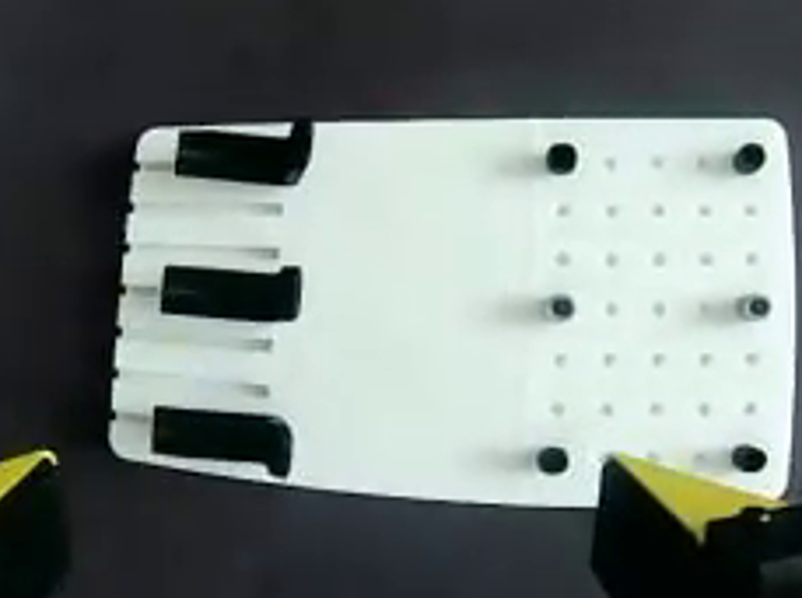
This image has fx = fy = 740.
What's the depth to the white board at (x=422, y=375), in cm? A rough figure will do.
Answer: 29 centimetres
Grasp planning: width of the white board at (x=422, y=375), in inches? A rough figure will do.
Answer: 6 inches
